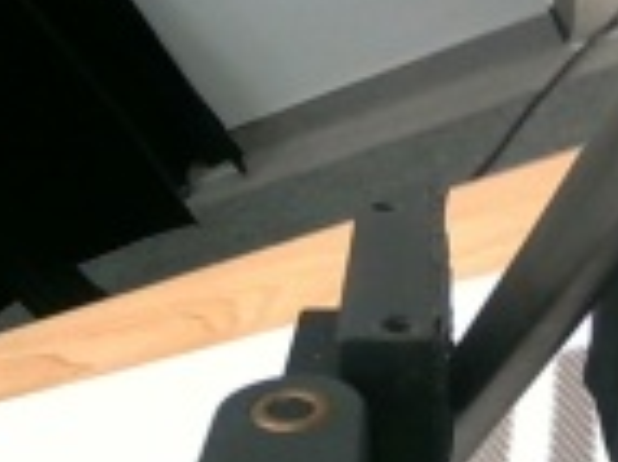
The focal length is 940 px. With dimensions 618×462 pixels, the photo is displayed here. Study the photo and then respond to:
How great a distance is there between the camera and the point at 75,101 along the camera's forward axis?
58.08 inches

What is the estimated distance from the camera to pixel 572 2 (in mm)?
1790

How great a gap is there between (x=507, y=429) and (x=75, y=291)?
153.4cm

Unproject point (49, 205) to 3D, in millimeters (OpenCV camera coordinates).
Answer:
(-421, -44, 1631)

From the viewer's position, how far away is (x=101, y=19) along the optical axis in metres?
1.89

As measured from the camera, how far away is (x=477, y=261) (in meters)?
0.33

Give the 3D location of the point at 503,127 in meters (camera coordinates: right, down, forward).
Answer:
(0.342, -0.181, 1.609)

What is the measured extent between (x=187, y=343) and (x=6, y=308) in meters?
1.43

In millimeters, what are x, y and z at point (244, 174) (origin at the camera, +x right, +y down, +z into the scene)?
(-130, -121, 2051)

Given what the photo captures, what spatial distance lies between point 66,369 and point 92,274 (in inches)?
58.38

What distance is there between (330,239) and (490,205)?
0.248ft

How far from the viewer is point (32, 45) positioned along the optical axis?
1.42 meters

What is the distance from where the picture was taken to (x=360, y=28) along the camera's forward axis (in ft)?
6.05

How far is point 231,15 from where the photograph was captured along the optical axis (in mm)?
1906

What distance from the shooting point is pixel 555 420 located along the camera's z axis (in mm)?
232

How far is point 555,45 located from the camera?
171.3 cm
